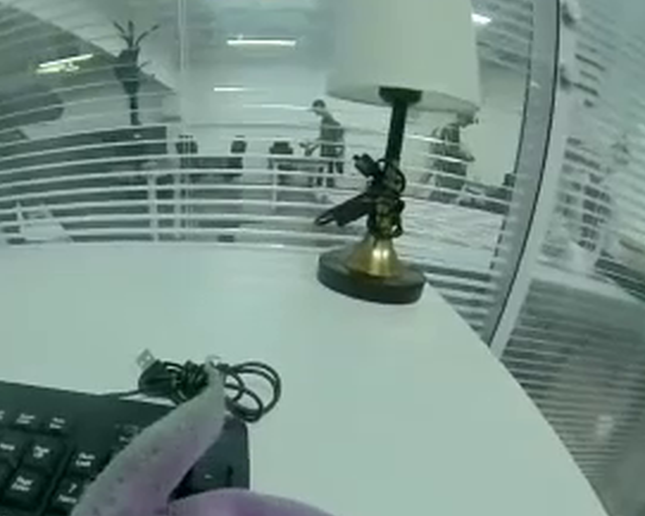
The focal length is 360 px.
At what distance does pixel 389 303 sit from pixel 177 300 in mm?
231

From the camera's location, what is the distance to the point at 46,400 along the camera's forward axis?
0.462 ft

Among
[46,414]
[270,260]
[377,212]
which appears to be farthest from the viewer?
[270,260]

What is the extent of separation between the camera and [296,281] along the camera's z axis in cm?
44.2

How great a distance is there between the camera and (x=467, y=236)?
0.620 metres

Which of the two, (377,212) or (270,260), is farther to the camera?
(270,260)

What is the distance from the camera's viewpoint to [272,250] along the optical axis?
549mm

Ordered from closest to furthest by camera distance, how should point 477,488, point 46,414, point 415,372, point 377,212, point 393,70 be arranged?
point 46,414 < point 477,488 < point 415,372 < point 393,70 < point 377,212

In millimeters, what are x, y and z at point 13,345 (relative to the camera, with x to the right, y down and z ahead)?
(-252, 61, 218)

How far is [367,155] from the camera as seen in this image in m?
0.434

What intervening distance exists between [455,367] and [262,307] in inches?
7.22

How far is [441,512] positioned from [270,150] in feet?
1.585

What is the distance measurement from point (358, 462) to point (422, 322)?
226mm

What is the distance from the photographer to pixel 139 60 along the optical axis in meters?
0.476

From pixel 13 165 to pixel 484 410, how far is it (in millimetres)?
706

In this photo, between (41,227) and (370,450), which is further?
(41,227)

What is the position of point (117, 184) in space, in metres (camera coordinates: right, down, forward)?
(-0.301, -0.131, 0.507)

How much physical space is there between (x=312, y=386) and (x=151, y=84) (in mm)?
482

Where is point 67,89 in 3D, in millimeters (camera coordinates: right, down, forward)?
(-353, -288, 461)

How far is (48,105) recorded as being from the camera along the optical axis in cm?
45.9

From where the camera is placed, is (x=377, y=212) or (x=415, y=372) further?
(x=377, y=212)

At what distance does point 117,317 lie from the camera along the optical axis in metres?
0.292

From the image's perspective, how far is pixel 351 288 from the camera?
0.424 m
